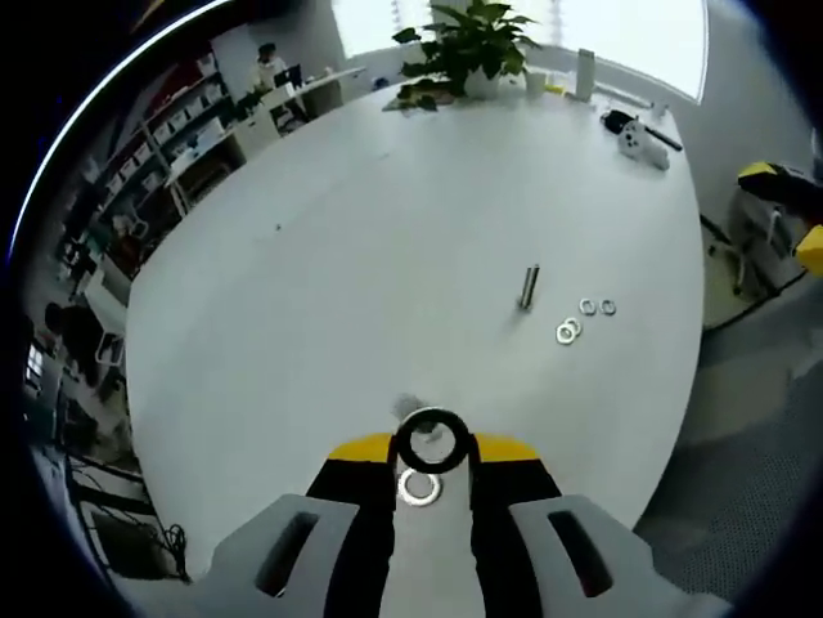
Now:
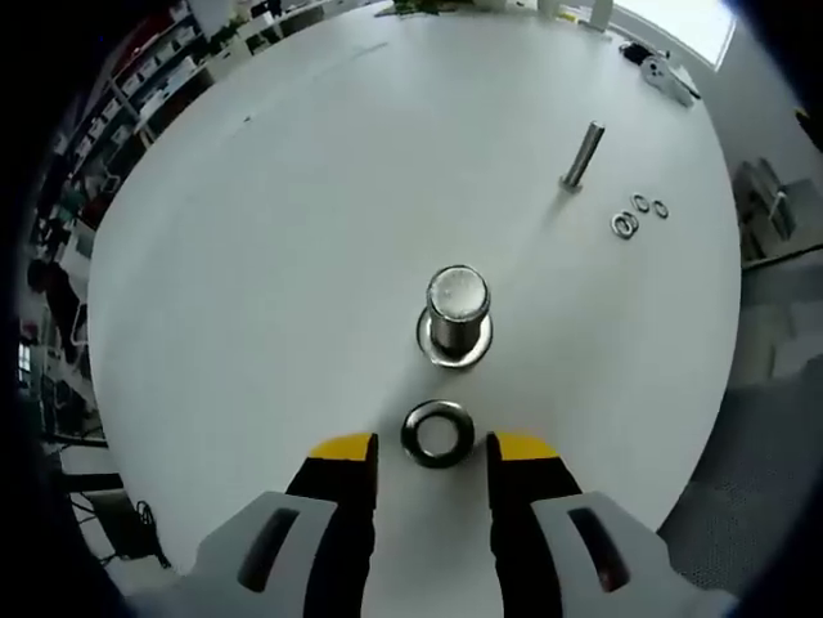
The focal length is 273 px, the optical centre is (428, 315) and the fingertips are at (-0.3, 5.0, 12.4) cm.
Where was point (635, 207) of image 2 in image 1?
[582, 313]
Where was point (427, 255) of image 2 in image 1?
[409, 370]
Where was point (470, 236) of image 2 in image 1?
[442, 356]
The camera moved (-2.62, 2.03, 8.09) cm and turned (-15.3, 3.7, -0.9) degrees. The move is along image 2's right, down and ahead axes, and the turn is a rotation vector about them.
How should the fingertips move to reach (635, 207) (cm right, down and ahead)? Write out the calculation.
Same point in image 1: (582, 313)
Lens distortion: too large to triangulate
Estimated depth ≈ 15.6 cm
Right of the camera ≈ 16.3 cm
Down from the camera ≈ -8.4 cm
From the fingertips = (right, down, depth) - fingertips = (16.3, -8.4, 15.6) - (-0.3, 5.0, 12.4) = (16.6, -13.4, 3.2) cm
Between the fingers? no
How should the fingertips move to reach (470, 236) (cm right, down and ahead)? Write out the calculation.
Same point in image 1: (442, 356)
Lens distortion: too large to triangulate
Estimated depth ≈ 15.5 cm
Right of the camera = (x - centre x) × depth / focal length = (470 - 428) × 15.5 / 273 = 2.4 cm
Down from the camera = (y - centre y) × depth / focal length = (236 - 315) × 15.5 / 273 = -4.5 cm
From the fingertips = (right, down, depth) - fingertips = (2.4, -4.5, 15.5) - (-0.3, 5.0, 12.4) = (2.7, -9.5, 3.1) cm
Between the fingers? no
